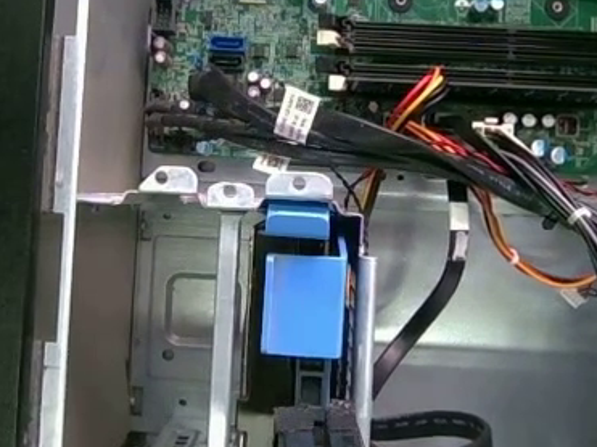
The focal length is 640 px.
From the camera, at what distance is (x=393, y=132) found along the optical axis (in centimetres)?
23.1

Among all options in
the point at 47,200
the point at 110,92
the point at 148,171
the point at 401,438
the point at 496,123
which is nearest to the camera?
the point at 47,200

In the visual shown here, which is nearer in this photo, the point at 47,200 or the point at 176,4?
the point at 47,200

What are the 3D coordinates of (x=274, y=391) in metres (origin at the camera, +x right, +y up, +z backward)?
(-0.007, -0.045, -0.174)

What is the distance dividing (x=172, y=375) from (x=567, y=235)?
0.208m

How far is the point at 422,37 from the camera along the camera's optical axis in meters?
0.296

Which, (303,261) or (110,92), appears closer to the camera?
(303,261)

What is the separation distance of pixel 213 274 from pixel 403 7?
160mm

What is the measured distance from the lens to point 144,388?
322 millimetres

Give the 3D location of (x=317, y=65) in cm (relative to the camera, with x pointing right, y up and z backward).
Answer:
(0.9, 7.5, -29.7)

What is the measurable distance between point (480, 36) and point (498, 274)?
11.7cm

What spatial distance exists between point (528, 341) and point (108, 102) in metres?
0.231

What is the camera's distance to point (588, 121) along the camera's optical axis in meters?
0.304

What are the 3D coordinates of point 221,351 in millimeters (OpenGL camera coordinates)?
(-20, -33, -171)

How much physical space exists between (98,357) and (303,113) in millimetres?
129

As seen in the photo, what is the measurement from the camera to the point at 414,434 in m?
0.207

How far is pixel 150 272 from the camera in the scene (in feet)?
1.054

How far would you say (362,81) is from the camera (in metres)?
0.279

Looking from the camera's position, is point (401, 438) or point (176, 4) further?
point (176, 4)

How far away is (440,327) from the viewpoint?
1.072 feet

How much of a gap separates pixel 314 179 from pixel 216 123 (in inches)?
4.01

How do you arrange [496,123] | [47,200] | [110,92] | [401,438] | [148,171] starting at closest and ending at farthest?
[47,200] → [401,438] → [110,92] → [496,123] → [148,171]

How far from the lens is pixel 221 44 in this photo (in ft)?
0.973
